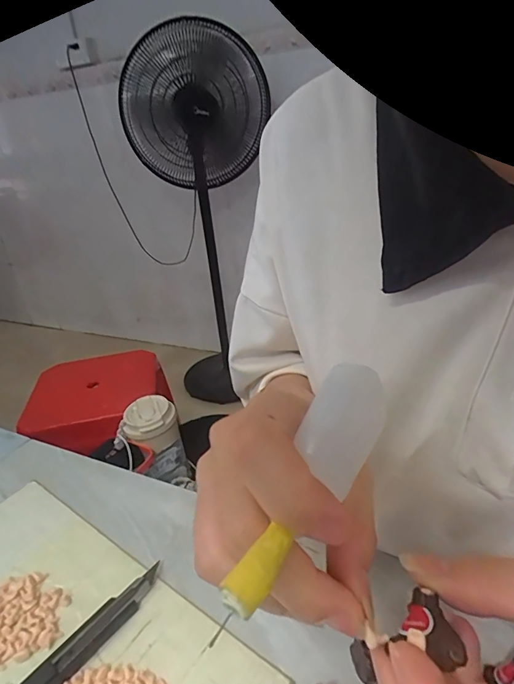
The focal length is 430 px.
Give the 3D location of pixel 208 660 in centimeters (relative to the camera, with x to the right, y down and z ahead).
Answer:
(-2.4, 16.1, 21.7)

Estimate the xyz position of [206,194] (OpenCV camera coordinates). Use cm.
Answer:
(-18.5, -53.9, 156.3)

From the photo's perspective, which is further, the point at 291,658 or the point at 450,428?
the point at 291,658

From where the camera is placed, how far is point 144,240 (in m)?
2.239

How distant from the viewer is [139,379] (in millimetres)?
1072

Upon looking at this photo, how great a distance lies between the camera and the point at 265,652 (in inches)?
8.53

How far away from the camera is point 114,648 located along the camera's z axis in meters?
0.226

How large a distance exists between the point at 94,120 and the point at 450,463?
2.243 meters

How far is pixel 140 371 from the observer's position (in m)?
1.074

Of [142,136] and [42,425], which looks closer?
[42,425]

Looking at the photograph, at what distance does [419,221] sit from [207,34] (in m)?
1.393

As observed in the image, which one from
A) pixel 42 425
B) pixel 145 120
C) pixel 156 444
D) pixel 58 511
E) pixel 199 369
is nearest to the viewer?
pixel 58 511

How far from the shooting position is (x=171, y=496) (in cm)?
31.5

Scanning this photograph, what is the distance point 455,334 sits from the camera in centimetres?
17.8

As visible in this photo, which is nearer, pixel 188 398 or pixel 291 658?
pixel 291 658

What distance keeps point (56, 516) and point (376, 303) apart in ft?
0.862

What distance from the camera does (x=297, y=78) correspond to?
4.684 ft

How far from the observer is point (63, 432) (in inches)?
34.72

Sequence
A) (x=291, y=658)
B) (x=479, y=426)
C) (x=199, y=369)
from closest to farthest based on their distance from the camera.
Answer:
(x=479, y=426) < (x=291, y=658) < (x=199, y=369)

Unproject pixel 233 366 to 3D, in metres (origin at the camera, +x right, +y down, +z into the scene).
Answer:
(-0.018, 0.020, 0.339)

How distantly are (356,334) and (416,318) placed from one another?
0.034 m

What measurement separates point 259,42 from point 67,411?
1257 millimetres

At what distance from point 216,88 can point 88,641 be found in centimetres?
143.8
